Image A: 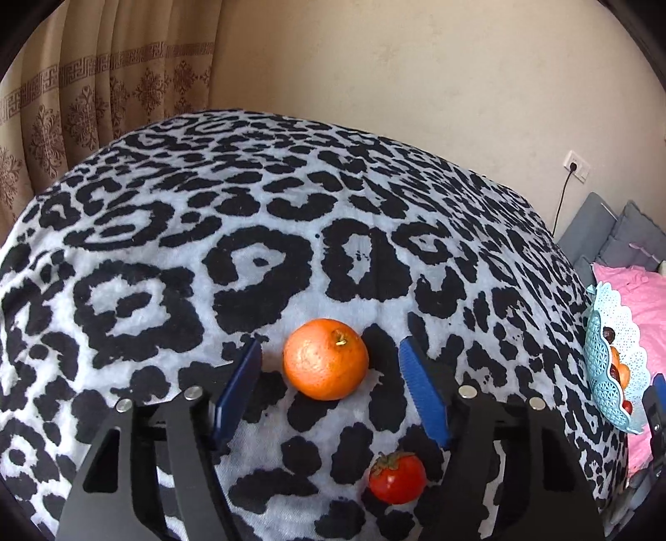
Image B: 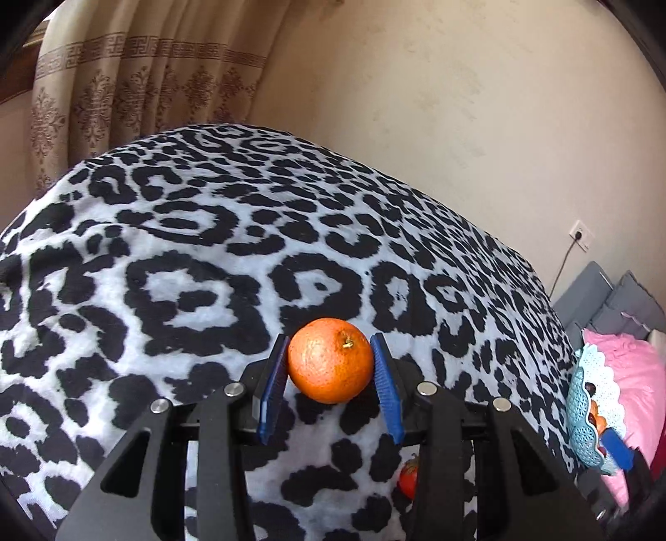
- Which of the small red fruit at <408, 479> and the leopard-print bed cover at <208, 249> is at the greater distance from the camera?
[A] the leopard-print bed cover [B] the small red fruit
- [A]
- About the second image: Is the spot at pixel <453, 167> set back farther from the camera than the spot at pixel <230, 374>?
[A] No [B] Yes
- [B]
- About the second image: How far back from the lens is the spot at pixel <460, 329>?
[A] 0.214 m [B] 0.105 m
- [A]
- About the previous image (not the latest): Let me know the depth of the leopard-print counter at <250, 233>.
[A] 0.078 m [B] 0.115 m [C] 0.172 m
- [C]
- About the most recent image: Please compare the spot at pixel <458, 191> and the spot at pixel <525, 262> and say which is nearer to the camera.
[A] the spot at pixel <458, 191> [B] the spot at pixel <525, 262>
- [B]
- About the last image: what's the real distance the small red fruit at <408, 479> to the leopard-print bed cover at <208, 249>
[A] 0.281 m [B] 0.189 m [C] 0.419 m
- [B]
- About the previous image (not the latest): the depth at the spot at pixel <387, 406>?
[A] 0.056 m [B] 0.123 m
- [B]
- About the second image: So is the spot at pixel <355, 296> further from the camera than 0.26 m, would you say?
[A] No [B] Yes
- [A]
